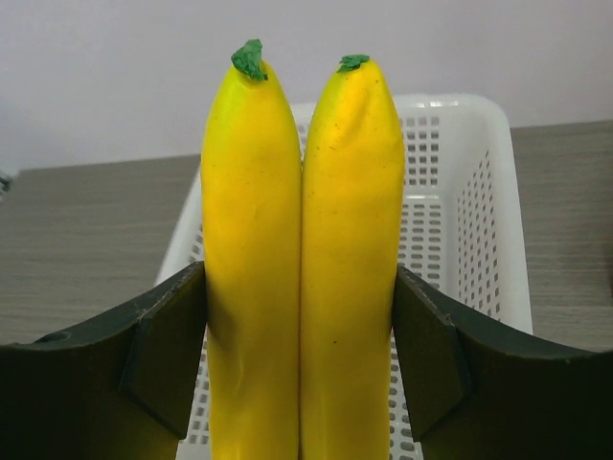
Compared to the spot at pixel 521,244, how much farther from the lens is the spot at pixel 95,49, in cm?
14.3 cm
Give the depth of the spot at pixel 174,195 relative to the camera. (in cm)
48.7 cm
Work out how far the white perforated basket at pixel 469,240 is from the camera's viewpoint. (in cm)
30.9 cm
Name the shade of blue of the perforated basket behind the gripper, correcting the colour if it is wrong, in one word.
White
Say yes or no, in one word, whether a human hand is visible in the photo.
No
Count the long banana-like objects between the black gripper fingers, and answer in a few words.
Two objects
